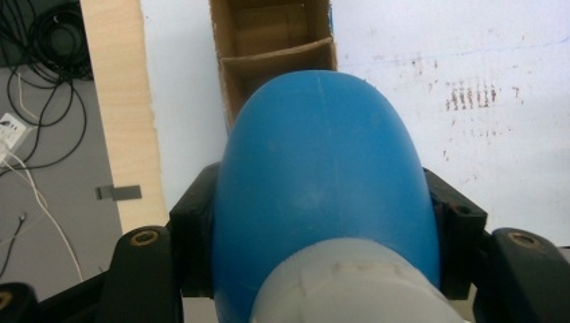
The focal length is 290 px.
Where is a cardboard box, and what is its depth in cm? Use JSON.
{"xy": [272, 32], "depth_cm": 39.5}
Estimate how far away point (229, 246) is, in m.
0.07
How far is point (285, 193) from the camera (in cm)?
7.1
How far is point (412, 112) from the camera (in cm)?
41.2
